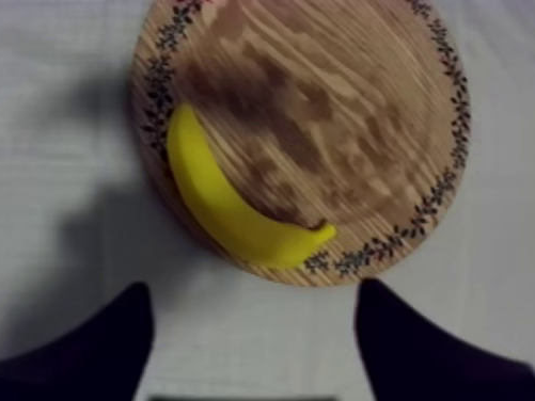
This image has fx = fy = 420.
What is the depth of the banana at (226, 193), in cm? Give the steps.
True size: about 12.2 cm
Endpoints: (166, 143), (304, 259)
Size in pixels = sqrt((304 - 166)^2 + (259 - 143)^2) = 180 px
Depth = focal length * true size / size in pixels = 420 * 12.2 / 180 = 28.5 cm
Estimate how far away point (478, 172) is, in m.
0.381
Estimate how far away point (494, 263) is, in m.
0.399
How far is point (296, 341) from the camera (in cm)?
32.9
